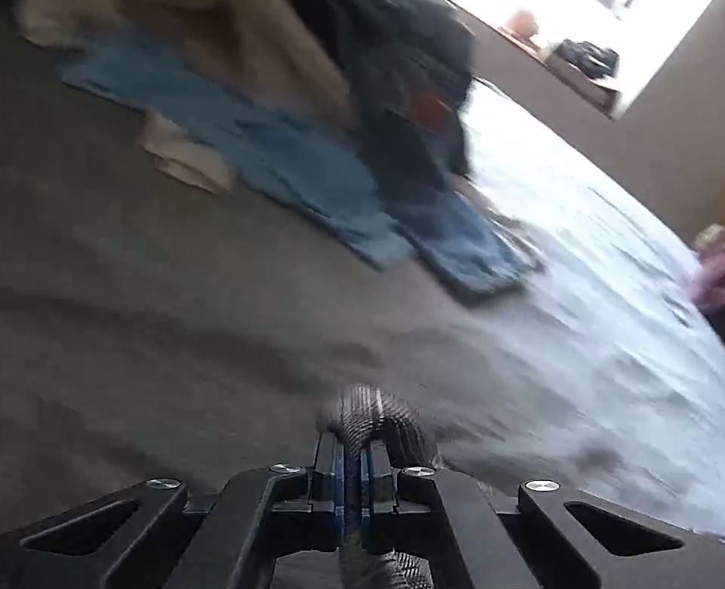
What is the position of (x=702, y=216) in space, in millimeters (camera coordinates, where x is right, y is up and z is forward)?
(1452, 343, 2083)

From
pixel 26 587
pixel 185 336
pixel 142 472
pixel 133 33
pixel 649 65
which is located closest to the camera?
pixel 26 587

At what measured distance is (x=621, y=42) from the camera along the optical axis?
7.692 ft

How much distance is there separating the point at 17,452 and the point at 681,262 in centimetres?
137.9

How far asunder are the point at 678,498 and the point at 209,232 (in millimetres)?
418

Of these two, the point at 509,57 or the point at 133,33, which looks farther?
the point at 509,57

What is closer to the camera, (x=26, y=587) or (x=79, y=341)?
(x=26, y=587)

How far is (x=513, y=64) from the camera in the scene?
2075 millimetres

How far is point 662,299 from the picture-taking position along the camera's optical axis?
2.714ft

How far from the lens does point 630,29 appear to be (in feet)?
7.540

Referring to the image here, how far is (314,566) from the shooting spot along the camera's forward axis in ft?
0.621

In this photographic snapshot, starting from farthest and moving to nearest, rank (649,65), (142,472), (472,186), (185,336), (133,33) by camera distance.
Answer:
(649,65) > (472,186) > (133,33) > (185,336) > (142,472)

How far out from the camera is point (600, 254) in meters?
0.779

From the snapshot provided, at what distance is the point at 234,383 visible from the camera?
25.3 cm

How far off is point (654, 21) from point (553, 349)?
7.842ft

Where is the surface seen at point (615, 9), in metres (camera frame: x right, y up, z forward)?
(1.276, 1.446, 2.388)

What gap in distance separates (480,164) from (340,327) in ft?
1.605

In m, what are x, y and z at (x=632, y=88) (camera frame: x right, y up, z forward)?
(1.112, 0.853, 2.033)

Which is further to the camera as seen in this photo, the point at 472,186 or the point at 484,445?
the point at 472,186

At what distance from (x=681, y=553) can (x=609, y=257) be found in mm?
806

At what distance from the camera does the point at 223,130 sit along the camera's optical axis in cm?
41.9

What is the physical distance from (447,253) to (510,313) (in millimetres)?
75

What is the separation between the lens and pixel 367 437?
5.10 inches
